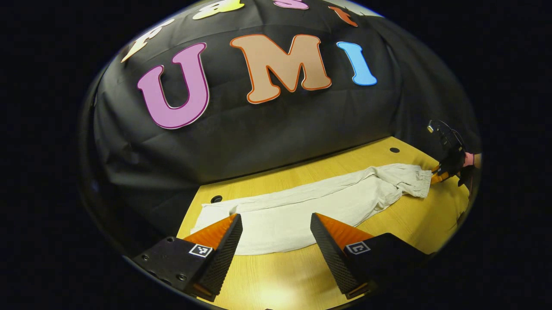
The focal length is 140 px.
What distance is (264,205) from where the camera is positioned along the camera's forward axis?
16.32 inches

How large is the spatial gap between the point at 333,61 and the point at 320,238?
0.628 meters

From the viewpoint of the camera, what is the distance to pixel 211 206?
0.463 m

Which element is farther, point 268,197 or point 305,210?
point 268,197

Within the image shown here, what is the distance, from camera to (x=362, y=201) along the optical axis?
0.317 m

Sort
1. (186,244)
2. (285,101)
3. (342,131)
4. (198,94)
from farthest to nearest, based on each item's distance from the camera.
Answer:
(342,131), (285,101), (198,94), (186,244)

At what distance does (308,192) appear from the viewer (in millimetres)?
415

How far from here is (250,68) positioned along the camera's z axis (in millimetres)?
343

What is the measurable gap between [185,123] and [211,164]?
0.215 metres

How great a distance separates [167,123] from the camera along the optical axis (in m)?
0.363

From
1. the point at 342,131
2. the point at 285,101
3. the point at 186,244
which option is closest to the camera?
the point at 186,244

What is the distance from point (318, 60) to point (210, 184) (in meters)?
0.782

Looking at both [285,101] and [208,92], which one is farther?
[285,101]

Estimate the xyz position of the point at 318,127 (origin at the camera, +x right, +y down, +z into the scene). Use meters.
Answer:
(0.173, -0.139, 0.524)

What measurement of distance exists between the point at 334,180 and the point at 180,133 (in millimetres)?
578

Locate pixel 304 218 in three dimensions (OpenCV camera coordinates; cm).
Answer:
(7.6, 18.5, 33.5)

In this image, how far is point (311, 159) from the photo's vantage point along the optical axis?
0.609 m

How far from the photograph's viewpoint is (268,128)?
48.1 cm

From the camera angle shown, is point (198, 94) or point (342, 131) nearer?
point (198, 94)

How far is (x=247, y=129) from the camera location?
46.6cm

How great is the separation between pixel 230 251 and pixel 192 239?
3.5cm

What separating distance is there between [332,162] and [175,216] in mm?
814

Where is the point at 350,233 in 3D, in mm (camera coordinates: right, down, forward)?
(64, 73, 88)
